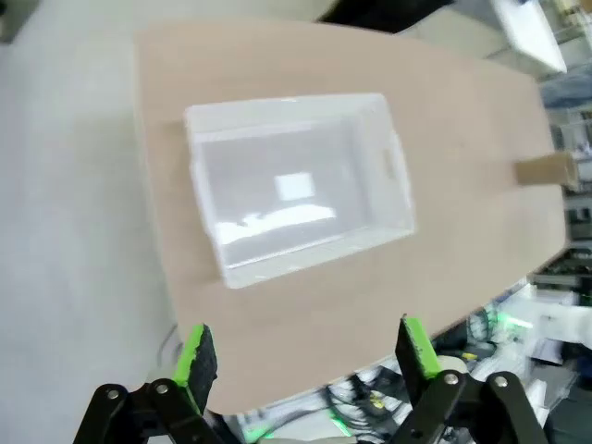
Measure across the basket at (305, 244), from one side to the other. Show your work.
Real size ≈ 21.3 cm
Opposite edges: (279, 99), (322, 262)
Apparent size = √((322 − 279)² + (262 − 99)²) = 169 px
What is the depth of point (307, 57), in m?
0.49
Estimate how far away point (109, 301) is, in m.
1.09
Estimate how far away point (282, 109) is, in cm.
42.5
